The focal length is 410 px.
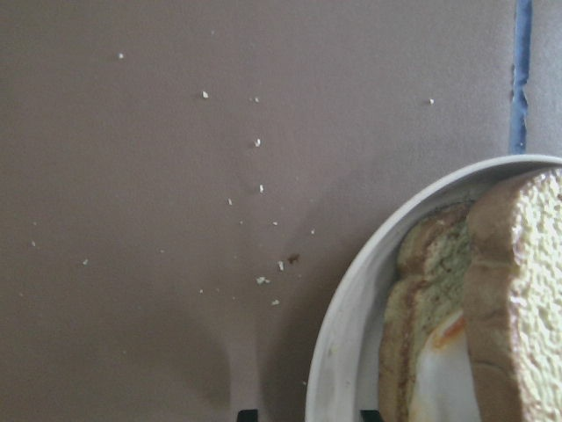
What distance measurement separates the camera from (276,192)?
0.561ft

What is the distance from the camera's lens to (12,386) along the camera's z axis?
147 mm

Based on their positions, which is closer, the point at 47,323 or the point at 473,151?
the point at 47,323

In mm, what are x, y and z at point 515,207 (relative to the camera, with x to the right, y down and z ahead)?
(80, -2, 139)

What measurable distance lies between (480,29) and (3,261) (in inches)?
8.97

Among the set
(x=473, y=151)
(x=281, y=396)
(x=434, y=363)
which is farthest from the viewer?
(x=473, y=151)

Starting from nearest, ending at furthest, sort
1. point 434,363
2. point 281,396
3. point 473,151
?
point 434,363
point 281,396
point 473,151

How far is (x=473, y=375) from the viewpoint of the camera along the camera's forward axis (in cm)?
13.6

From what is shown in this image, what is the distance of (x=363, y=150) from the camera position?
0.591 feet

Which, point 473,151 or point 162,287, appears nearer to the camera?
point 162,287

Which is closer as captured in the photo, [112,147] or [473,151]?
[112,147]

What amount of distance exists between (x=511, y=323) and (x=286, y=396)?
9.2cm

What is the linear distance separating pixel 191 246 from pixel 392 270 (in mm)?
84

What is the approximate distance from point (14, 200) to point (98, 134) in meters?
0.038

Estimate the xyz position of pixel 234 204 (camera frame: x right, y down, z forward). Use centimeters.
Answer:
(-1.9, -0.4, 16.7)

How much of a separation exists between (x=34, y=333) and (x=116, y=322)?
0.028 m

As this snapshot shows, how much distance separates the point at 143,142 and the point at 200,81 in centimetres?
3.4

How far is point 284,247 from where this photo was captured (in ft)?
0.563

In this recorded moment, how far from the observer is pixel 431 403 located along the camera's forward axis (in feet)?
0.474

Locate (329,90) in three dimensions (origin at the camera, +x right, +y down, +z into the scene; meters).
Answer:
(0.021, -0.053, 0.177)

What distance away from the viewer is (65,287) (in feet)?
0.498

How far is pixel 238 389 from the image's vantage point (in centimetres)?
16.6

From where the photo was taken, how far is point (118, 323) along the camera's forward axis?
6.14 inches
